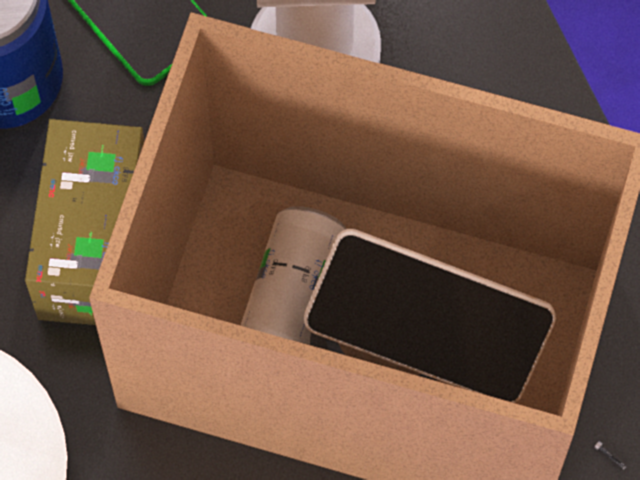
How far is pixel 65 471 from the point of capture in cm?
156.2

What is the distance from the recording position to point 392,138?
61.09 inches

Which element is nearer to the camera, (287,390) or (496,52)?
(287,390)

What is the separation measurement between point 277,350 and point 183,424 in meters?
0.226

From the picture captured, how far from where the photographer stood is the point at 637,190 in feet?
4.737

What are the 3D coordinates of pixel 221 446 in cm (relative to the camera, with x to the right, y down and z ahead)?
(-6.7, 14.1, 161.2)

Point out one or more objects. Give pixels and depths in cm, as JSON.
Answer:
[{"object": "phone", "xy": [429, 316], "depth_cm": 152.9}]

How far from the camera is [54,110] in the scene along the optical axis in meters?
1.704

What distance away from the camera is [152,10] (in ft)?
5.658

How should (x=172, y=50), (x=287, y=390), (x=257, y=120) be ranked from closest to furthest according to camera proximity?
1. (x=287, y=390)
2. (x=257, y=120)
3. (x=172, y=50)

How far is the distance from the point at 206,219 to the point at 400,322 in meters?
0.204

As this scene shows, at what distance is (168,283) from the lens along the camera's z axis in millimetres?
1632

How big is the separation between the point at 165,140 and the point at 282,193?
8.64 inches

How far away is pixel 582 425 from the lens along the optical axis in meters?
1.618

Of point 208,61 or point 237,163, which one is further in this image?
point 237,163

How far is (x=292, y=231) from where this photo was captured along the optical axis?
1.612 meters

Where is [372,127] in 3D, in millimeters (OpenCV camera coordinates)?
(34, -74, 1545)

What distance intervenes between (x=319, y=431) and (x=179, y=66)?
0.838 ft
